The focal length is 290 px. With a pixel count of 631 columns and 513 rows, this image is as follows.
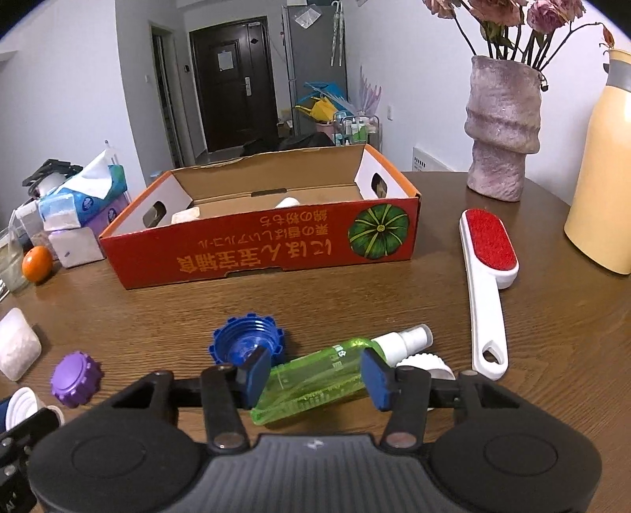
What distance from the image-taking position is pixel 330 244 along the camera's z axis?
0.273 m

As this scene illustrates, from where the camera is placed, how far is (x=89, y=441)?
0.043 metres

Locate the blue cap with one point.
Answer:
[249,345]

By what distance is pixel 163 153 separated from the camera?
8.815ft

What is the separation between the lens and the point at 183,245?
0.258 metres

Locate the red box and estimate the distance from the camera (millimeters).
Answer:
(260, 245), 267 millimeters

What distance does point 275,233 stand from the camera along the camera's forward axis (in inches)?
10.25

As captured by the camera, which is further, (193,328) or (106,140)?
(106,140)

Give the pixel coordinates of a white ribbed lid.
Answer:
[428,365]

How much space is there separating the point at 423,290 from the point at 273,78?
4.559 metres

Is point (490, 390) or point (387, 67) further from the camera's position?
point (387, 67)

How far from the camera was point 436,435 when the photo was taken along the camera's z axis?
15.1 cm

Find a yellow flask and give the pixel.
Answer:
[603, 178]

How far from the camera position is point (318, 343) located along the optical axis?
0.220m

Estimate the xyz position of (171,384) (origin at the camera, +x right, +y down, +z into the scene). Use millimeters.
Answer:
(-45, 31, 80)

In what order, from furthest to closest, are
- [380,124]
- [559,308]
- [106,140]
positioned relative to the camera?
1. [106,140]
2. [380,124]
3. [559,308]

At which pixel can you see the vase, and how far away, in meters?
(501, 130), 0.334 meters

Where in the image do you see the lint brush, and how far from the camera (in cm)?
(487, 284), 22.5 cm

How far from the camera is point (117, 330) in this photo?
24.1 cm

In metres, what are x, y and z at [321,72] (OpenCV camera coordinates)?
(0.041, -2.027, 2.263)

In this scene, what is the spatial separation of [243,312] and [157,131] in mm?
3221

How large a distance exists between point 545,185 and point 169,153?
3491mm

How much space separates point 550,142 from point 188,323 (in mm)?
806
